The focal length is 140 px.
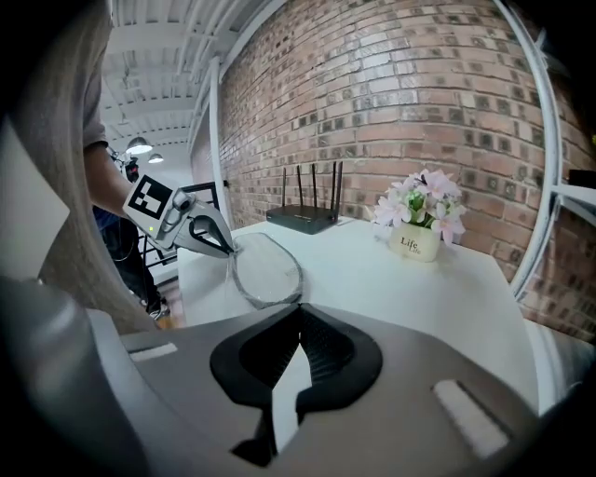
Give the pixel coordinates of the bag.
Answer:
(267,270)

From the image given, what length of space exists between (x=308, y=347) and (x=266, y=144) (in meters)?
1.056

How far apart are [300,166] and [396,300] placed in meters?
0.712

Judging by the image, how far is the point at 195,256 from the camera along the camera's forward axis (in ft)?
1.091

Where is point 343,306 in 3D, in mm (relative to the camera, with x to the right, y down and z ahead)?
(64, 105, 191)

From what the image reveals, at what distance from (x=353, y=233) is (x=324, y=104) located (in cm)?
57.3

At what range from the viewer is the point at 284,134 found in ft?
2.316

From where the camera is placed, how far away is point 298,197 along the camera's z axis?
0.782 meters

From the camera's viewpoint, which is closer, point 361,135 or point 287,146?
point 361,135

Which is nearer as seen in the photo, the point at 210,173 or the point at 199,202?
the point at 199,202

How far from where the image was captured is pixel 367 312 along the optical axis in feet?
0.573

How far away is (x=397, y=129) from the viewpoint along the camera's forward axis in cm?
34.2

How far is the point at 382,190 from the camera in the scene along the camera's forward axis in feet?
1.493

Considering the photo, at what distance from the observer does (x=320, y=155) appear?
23.31 inches

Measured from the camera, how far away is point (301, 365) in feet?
0.387

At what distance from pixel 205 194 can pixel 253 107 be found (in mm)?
1265

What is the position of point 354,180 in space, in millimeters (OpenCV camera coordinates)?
(217, -220, 521)
